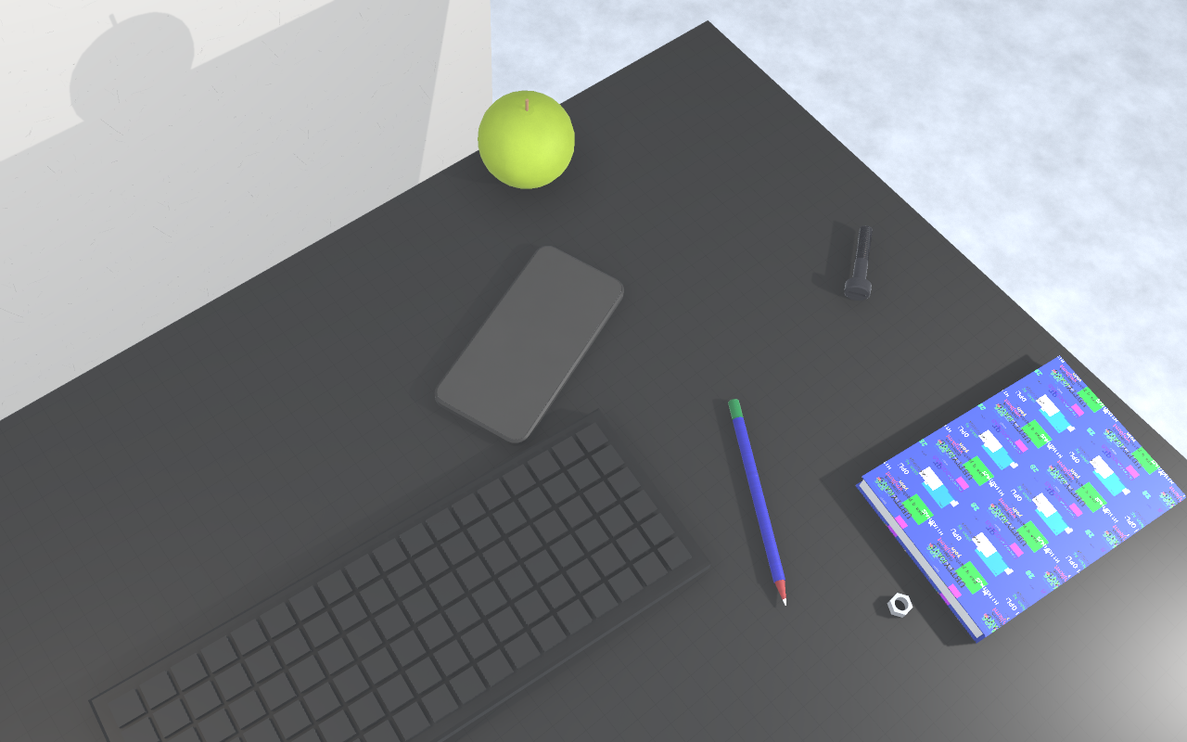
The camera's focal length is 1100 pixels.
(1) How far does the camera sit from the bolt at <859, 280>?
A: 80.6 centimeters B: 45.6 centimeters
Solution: A
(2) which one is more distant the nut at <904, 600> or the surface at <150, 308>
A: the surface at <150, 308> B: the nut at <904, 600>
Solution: A
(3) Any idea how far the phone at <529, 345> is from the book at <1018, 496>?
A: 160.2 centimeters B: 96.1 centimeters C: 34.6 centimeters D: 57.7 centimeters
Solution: C
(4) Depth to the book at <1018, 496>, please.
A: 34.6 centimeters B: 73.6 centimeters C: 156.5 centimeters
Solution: B
